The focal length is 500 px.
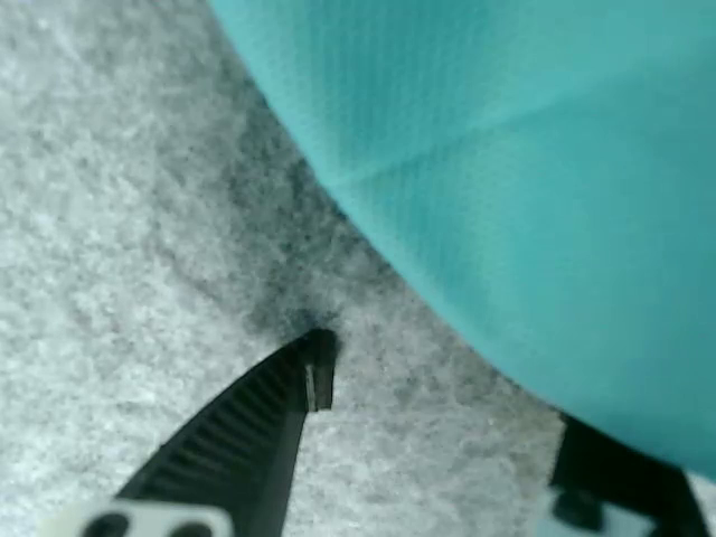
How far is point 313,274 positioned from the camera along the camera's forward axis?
3.95 inches

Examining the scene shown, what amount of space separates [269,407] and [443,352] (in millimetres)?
43

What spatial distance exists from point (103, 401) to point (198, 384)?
2.4cm

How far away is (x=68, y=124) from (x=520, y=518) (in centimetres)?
16.3

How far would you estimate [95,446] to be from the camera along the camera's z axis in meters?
0.13

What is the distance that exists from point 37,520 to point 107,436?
0.05 meters

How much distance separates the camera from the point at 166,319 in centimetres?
10.7

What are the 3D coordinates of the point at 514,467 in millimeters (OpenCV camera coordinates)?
(45, 56, 144)

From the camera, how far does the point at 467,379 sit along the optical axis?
0.399ft

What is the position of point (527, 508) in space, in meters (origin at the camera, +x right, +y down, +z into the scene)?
(0.053, 0.074, 0.158)

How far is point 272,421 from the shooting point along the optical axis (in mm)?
93

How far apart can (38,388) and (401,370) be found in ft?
0.28

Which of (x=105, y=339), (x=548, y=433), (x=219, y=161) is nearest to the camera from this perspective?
(x=219, y=161)

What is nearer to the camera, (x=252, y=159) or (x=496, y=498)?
(x=252, y=159)

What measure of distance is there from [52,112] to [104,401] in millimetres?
71

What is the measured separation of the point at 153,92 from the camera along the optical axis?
0.261ft

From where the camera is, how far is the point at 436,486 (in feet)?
0.49

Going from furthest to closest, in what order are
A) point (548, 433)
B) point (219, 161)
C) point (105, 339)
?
point (548, 433) > point (105, 339) > point (219, 161)

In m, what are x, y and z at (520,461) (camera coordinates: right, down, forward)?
(0.046, 0.054, 0.143)

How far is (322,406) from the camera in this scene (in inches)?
4.53

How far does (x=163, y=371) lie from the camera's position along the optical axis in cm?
11.6

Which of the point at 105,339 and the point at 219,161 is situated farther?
the point at 105,339
